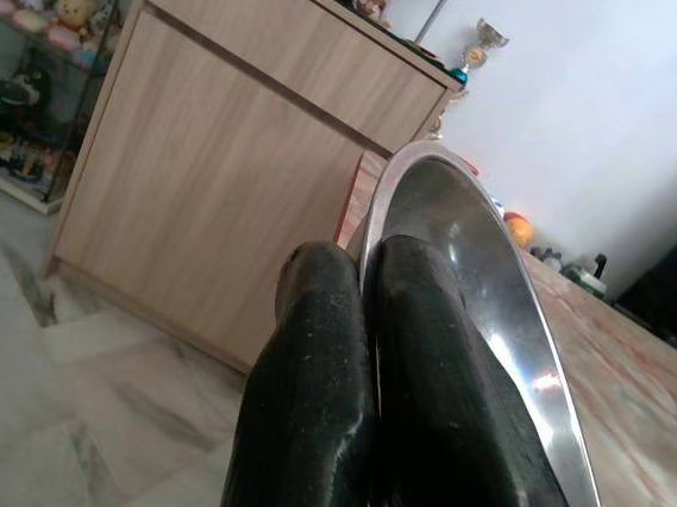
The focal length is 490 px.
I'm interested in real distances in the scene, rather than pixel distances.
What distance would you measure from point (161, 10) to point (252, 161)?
323 millimetres

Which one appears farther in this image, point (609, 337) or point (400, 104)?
point (400, 104)

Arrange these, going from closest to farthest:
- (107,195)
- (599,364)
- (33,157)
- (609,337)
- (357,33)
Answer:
(599,364), (609,337), (357,33), (107,195), (33,157)

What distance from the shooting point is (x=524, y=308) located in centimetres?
21.5

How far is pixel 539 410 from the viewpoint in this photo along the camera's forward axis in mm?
212

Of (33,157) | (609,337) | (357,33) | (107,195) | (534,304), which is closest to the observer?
(534,304)

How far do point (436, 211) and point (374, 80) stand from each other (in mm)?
755

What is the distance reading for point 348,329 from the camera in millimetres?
67

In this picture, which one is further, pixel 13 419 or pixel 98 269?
pixel 98 269

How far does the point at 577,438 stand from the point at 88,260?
1.152m

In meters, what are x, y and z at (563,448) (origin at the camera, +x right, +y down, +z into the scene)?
(0.094, 0.082, 0.205)

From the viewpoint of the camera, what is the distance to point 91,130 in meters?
0.979

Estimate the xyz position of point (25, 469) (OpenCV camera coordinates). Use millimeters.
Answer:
(-552, 381, 841)

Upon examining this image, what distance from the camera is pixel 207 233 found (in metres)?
1.048

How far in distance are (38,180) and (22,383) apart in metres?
0.681

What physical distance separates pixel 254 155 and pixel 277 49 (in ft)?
0.682

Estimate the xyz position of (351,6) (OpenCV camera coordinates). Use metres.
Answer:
(0.024, -0.450, 0.859)

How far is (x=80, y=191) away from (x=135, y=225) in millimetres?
140

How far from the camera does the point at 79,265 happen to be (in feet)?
3.722

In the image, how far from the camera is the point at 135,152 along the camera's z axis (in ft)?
3.245

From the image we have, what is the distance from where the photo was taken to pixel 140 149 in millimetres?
984

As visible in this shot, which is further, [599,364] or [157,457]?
[157,457]

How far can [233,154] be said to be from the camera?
96.4 centimetres
